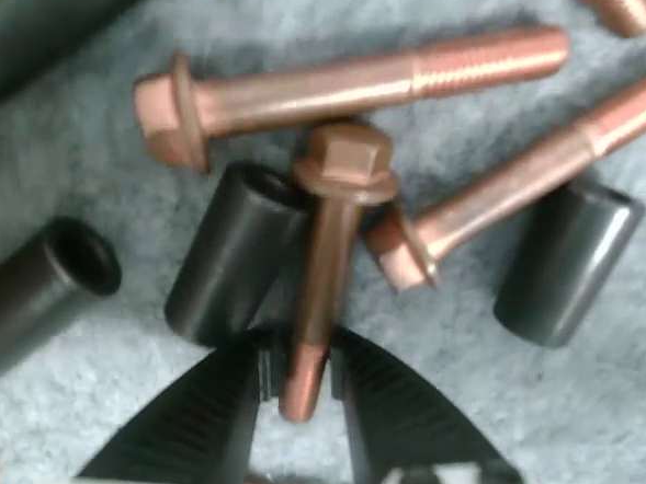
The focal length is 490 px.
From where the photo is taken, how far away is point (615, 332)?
0.133m

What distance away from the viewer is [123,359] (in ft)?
0.412

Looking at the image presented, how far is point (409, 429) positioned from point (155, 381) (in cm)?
7.3

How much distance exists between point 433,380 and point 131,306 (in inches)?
3.20

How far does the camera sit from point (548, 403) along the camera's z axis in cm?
14.2

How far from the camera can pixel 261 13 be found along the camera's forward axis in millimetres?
95

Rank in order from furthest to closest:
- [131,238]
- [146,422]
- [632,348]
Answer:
[632,348], [131,238], [146,422]

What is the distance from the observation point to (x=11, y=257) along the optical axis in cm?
10.4

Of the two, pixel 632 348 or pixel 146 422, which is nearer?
pixel 146 422

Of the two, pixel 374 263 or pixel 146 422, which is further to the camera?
pixel 374 263

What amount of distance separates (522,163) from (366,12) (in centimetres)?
4.5

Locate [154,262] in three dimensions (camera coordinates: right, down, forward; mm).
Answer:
(-40, 5, 116)

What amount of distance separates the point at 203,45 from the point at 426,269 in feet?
0.213

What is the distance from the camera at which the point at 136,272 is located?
0.116 meters

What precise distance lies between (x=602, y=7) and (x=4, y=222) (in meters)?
0.132

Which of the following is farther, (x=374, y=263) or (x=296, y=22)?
(x=374, y=263)

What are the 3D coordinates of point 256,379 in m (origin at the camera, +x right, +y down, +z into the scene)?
(-0.015, 0.032, 0.113)

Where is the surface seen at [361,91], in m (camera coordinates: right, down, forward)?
(0.007, -0.029, 0.097)

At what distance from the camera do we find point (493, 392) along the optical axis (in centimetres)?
13.8

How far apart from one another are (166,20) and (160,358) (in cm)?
8.0

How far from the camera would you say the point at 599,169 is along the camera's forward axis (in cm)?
11.2

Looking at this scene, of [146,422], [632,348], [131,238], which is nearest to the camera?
[146,422]

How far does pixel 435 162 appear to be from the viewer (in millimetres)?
110
